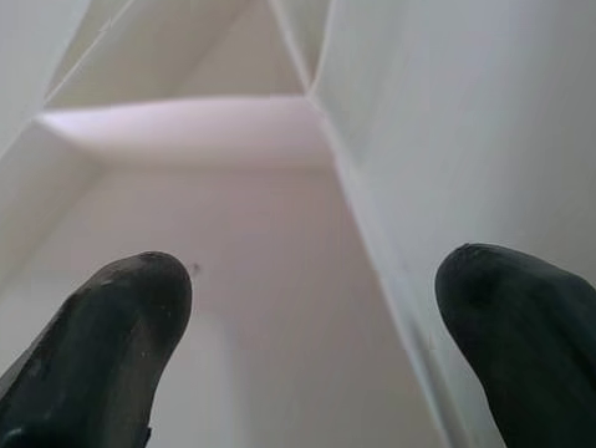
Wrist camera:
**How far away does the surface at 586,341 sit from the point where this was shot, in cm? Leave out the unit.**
6.3

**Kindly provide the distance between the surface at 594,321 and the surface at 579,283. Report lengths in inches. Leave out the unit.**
0.3

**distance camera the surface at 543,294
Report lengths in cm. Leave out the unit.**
7.1

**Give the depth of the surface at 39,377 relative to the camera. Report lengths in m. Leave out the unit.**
0.058

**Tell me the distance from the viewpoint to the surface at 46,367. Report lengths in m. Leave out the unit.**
0.060

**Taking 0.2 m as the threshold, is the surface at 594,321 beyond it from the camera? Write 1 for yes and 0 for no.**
0

